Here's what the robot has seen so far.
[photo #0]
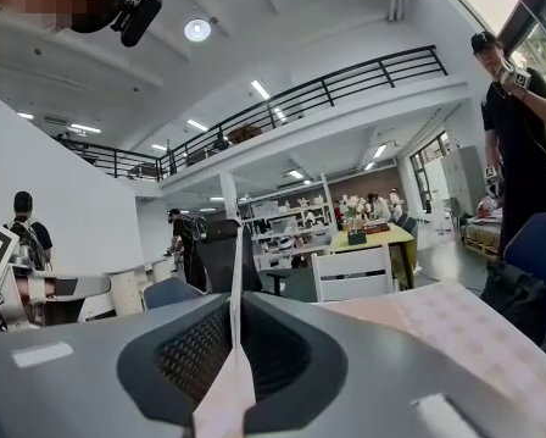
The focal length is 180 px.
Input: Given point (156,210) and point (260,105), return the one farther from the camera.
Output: Point (156,210).
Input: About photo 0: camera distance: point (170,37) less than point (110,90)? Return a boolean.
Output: True
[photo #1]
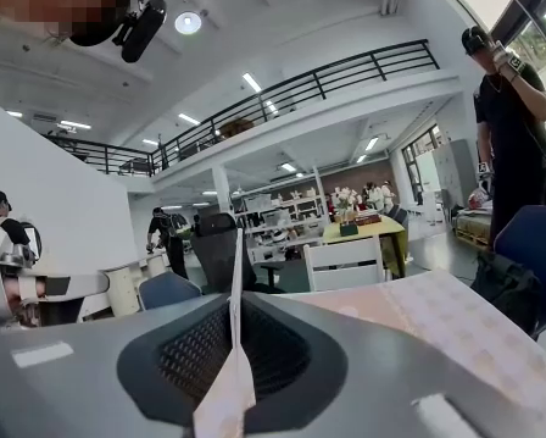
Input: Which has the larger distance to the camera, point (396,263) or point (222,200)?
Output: Point (222,200).
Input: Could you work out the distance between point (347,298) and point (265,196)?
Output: 3.47 metres.
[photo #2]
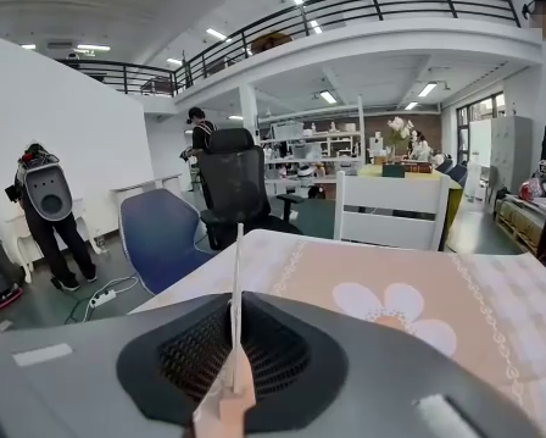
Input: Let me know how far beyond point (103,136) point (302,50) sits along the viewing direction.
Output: 0.57 metres.
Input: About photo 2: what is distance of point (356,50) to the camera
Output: 2.07 metres.
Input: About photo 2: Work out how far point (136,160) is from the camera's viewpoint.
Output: 2.32 metres.
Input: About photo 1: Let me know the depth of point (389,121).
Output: 3.84 metres.
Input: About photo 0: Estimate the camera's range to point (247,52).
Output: 3.64 metres.
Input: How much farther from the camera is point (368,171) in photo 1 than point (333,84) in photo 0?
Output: 3.30 metres.
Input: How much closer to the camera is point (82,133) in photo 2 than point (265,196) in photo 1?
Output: 2.42 metres.
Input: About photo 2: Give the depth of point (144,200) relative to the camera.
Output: 0.76 metres.
